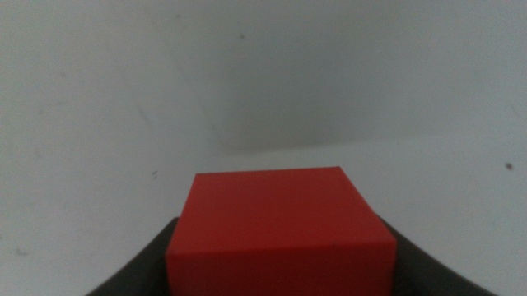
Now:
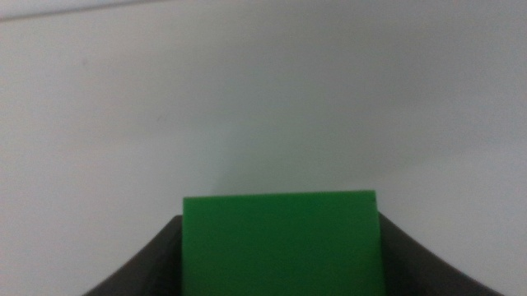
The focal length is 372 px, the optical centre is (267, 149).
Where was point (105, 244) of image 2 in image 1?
out of view
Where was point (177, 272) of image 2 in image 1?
on the gripper
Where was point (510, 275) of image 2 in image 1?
out of view
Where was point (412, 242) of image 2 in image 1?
on the gripper
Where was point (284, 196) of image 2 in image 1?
moved
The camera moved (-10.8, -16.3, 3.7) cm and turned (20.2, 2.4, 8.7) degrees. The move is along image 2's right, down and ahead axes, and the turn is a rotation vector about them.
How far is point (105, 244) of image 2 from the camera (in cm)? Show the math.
In image 1: out of view, so can't triangulate
Depth by eye ~ 15.1 cm
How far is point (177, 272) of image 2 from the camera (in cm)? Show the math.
In image 1: it moves with the camera, so can't triangulate
Depth by eye ~ 9.9 cm
